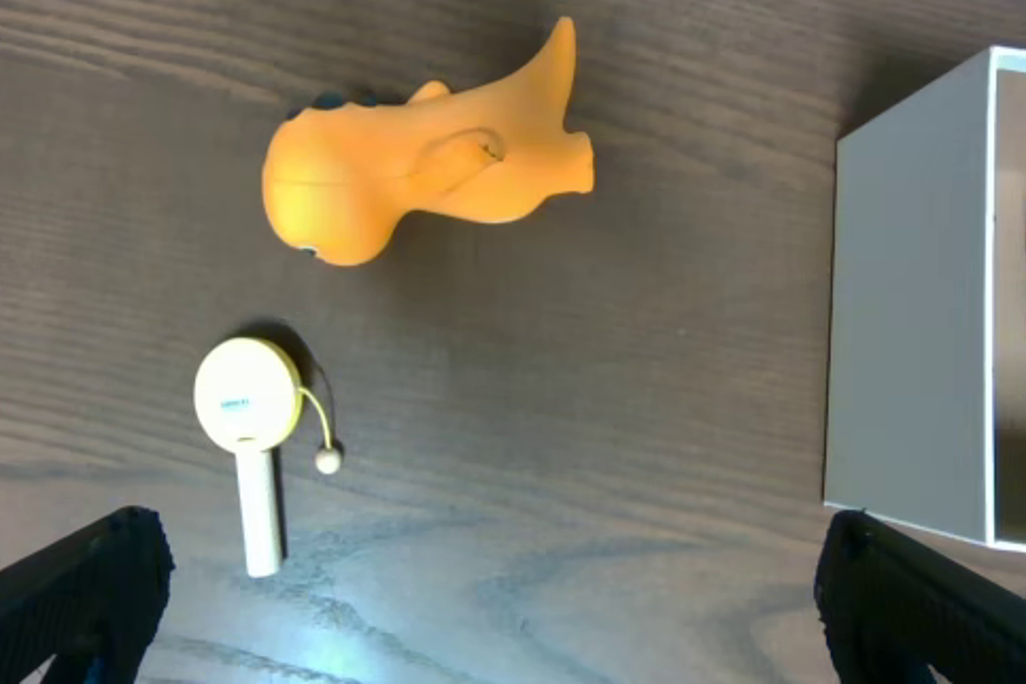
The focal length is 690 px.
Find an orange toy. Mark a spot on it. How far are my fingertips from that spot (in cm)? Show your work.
Where the fingertips would meet: pixel (476, 546), depth ≈ 9.5 cm
Orange toy: pixel (470, 154), depth ≈ 26.0 cm
Ahead = object depth - fingertip depth = 26.0 - 9.5 = 16.5 cm
Right of the fingertips ≈ -0.4 cm
Down from the fingertips ≈ -9.0 cm
Distance = √(ahead² + right² + down²) = √(16.5² + (-0.4)² + (-9.0)²) = 18.8 cm
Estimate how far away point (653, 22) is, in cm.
36.0
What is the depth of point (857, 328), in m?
0.321
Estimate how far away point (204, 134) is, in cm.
33.1
